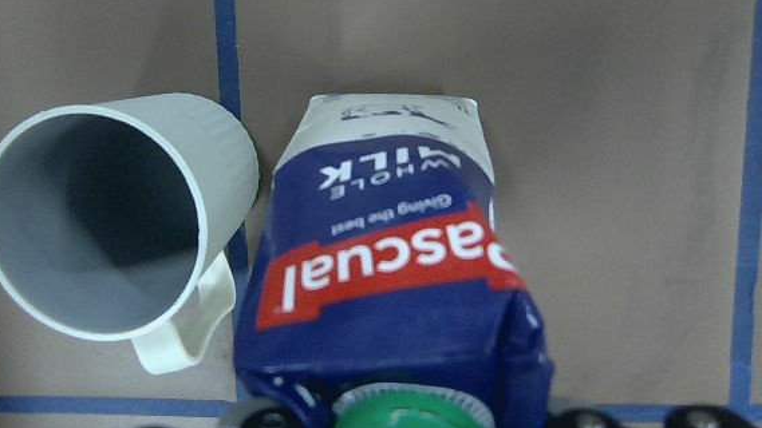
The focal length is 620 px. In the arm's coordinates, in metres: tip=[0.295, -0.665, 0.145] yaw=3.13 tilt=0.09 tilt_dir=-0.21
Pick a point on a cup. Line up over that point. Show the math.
Cup: at (111, 203)
Spot straight below the gripper: (387, 234)
Error right in the picture ≈ -0.125 m
Error up in the picture ≈ 0.021 m
Picture right, in the arm's axes = (cos(yaw), sin(yaw)) = (cos(3.13), sin(3.13)) = (-1.000, 0.012)
Picture up, in the arm's axes = (-sin(yaw), cos(yaw)) = (-0.012, -1.000)
Move = error right × picture right + error up × picture up = -0.125 × (-1.000, 0.012) + 0.021 × (-0.012, -1.000) = (0.125, -0.023) m
Goal = tip + move = (0.295, -0.665) + (0.125, -0.023) = (0.420, -0.688) m
Length of the move = √(0.125² + (-0.023)²) = 0.127 m
Lined up before moving (within 0.02 m)? 0.127 ≥ 0.02, so no
